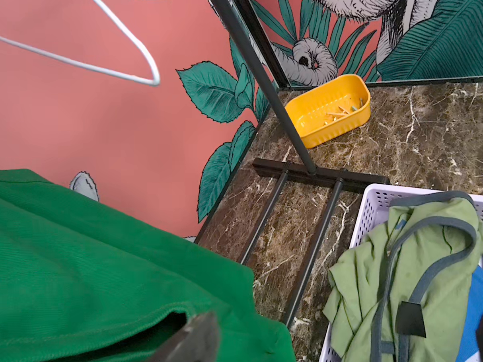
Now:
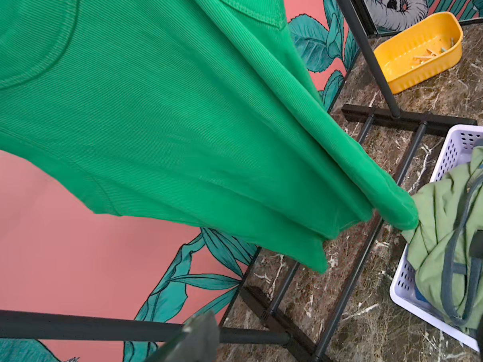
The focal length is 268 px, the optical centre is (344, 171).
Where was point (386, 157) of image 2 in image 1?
[302, 216]
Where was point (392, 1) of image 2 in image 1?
[304, 59]
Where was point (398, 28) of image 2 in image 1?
[310, 84]
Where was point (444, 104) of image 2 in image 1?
[358, 160]
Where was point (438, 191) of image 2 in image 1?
[359, 257]
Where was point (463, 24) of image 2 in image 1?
[369, 86]
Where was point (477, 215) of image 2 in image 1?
[399, 282]
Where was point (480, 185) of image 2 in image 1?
[399, 249]
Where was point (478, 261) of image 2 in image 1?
[406, 338]
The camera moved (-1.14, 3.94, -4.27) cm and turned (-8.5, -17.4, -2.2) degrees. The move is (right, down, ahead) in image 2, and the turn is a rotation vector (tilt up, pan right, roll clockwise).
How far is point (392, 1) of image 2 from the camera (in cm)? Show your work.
In image 1: (304, 59)
Lens distortion: small, but non-square pixels can throw off triangulation
Depth ≈ 90.4 cm
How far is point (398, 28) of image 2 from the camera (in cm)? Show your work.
In image 1: (310, 84)
Lens distortion: small, but non-square pixels can throw off triangulation
Depth ≈ 98.6 cm
